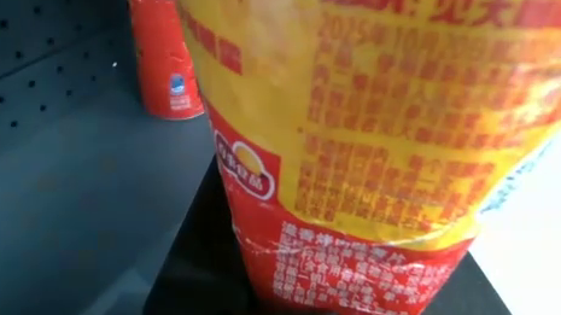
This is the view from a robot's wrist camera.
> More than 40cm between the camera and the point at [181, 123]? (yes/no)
No
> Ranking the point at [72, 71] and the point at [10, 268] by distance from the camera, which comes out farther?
The point at [72, 71]
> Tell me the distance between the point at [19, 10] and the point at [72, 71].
6.4cm
